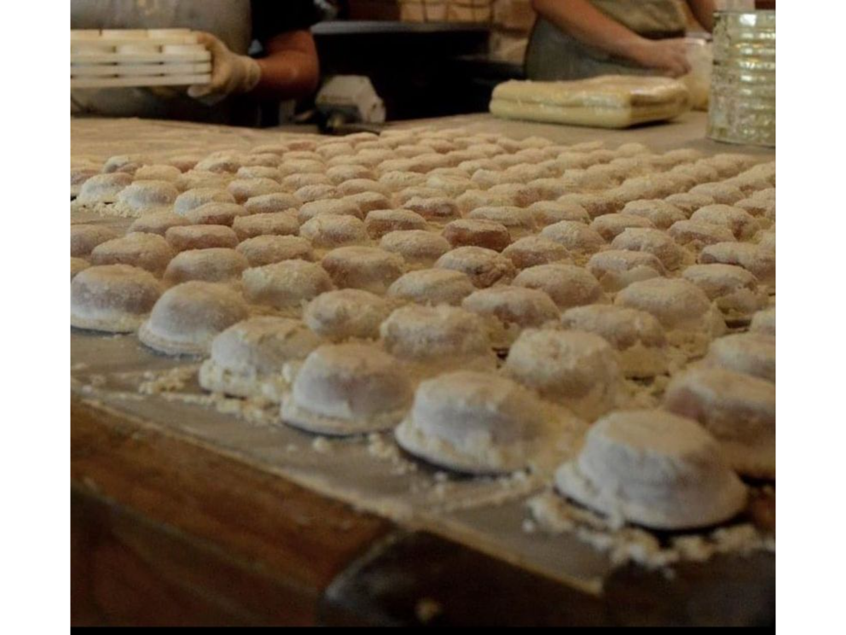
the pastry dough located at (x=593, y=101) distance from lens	2.43 meters.
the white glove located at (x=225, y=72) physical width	0.10 meters.
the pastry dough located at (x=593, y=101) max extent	0.35 meters.
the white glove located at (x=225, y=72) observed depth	2.48 meters.
